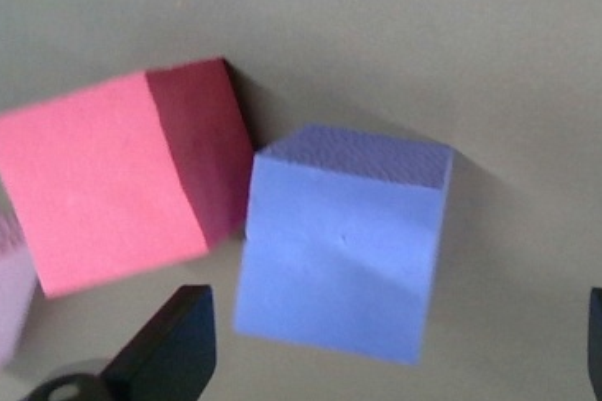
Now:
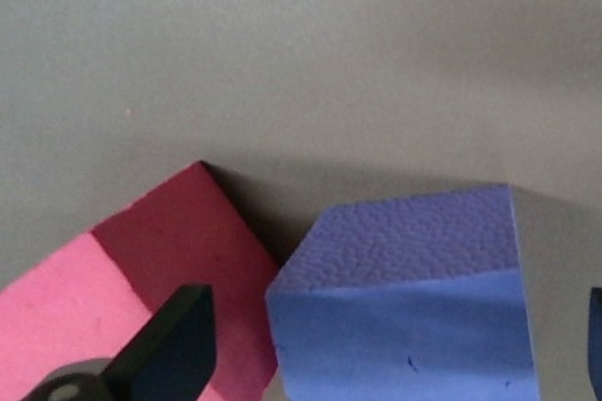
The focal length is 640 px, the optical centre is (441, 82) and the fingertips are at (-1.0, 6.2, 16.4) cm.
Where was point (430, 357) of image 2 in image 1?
[358, 237]
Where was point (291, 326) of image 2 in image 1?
[266, 185]
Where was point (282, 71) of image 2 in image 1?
[308, 8]
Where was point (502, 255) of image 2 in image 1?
[432, 181]
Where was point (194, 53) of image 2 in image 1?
out of view
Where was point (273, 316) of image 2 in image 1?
[255, 174]
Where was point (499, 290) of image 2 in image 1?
[422, 202]
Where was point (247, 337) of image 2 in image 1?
[225, 193]
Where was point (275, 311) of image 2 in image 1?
[257, 171]
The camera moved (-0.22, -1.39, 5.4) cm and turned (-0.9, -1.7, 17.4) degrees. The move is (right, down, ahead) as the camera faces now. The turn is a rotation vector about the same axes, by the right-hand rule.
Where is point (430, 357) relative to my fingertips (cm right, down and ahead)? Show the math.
Same point in image 1: (358, 237)
Lens distortion: small
Corrected for the turn = (358, 237) rotated by (0.9, 1.7, -17.4) degrees = (425, 241)
Shift in y = 241 - 357 = -116 px
Pixels from centre = 241 - 82 = 159 px
Depth = (focal length * move down - pixels from centre * move ahead) / shift = (640 * (-1.39) - 159 * 5.4) / (-116) = (-889.6 - 858.6) / (-116) = -1748.2 / (-116) = 15.1 cm
Right of the camera = (x - centre x) * depth / focal length = (430 - 441) * 15.1 / 640 = -0.3 cm
Down from the camera = (y - centre y) * depth / focal length = (357 - 82) * 15.1 / 640 = 6.5 cm
From the fingertips = (right, down, depth) - fingertips = (-0.3, 6.5, 15.1) - (-1.0, 6.2, 16.4) = (0.7, 0.3, -1.3) cm
Between the fingers? yes
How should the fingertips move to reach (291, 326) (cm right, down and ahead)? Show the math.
Same point in image 1: (266, 185)
Lens distortion: small
Corrected for the turn = (266, 185) rotated by (0.9, 1.7, -17.4) degrees = (323, 218)
Shift in y = 218 - 326 = -108 px
Pixels from centre = 218 - 82 = 136 px
Depth = (focal length * move down - pixels from centre * move ahead) / shift = (640 * (-1.39) - 136 * 5.4) / (-108) = (-889.6 - 734.4) / (-108) = -1624 / (-108) = 15.0 cm
Right of the camera = (x - centre x) * depth / focal length = (291 - 441) * 15.0 / 640 = -3.5 cm
Down from the camera = (y - centre y) * depth / focal length = (326 - 82) * 15.0 / 640 = 5.7 cm
From the fingertips = (right, down, depth) - fingertips = (-3.5, 5.7, 15.0) - (-1.0, 6.2, 16.4) = (-2.5, -0.5, -1.4) cm
Between the fingers? maybe
